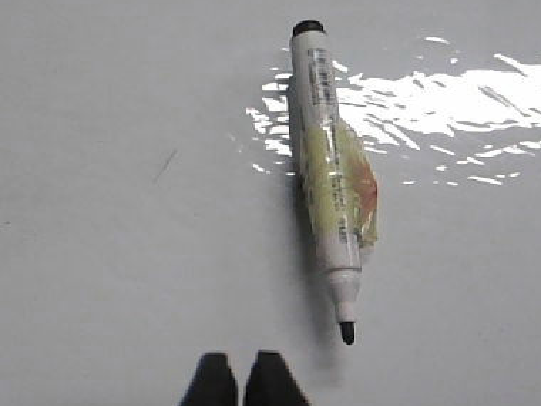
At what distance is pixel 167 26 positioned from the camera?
0.31 meters

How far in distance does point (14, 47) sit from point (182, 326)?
14.6 cm

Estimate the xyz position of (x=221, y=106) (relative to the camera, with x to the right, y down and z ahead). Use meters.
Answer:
(-0.021, -0.042, 0.301)

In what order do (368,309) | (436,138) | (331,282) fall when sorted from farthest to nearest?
(436,138)
(368,309)
(331,282)

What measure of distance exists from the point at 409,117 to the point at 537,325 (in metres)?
0.10

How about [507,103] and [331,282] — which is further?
[507,103]

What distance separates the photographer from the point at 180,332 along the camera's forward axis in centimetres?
26.7

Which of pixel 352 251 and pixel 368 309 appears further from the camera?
pixel 368 309

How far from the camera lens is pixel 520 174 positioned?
294 mm

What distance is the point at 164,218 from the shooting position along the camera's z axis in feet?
0.93

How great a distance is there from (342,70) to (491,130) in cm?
6.8

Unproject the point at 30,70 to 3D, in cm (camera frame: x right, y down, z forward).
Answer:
(-10.5, -5.8, 30.4)

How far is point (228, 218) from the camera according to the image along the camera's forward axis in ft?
0.93

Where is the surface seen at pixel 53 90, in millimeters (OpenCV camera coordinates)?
(-94, -49, 301)

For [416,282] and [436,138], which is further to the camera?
[436,138]

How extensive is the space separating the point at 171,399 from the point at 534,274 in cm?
14.8

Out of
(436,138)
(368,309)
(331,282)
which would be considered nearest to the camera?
(331,282)

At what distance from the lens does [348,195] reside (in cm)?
26.0

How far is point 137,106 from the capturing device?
299 millimetres

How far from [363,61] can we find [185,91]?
0.08m

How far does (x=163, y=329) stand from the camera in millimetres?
267

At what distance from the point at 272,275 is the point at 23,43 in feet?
0.50

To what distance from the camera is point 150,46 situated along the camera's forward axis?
1.016 feet
